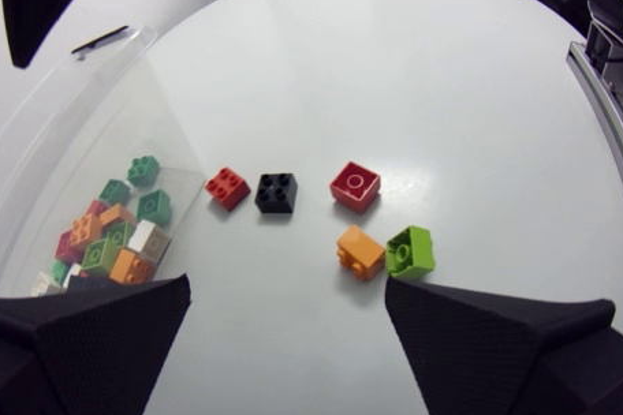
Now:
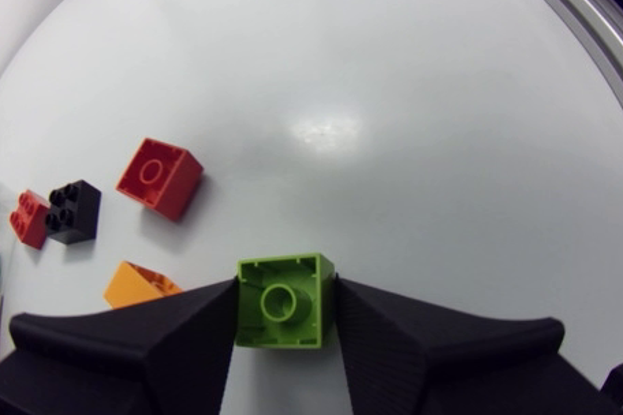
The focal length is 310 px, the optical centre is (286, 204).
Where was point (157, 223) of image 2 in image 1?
[344, 212]
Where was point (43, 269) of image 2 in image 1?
[230, 226]
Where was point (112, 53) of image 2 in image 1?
[289, 85]
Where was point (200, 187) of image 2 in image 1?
[376, 197]
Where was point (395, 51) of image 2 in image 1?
[490, 142]
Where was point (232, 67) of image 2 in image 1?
[394, 128]
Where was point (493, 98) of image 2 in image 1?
[540, 181]
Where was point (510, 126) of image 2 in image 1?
[545, 198]
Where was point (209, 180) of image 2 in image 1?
[380, 195]
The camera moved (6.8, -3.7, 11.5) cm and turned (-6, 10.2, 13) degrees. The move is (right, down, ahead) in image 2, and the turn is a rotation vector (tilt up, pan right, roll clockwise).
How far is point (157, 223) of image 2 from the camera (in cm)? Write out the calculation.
In image 1: (344, 212)
Lens distortion: too large to triangulate
Depth by eye ≈ 15.2 cm
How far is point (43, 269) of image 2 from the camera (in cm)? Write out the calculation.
In image 1: (230, 226)
Lens distortion: too large to triangulate
Depth by eye ≈ 16.2 cm
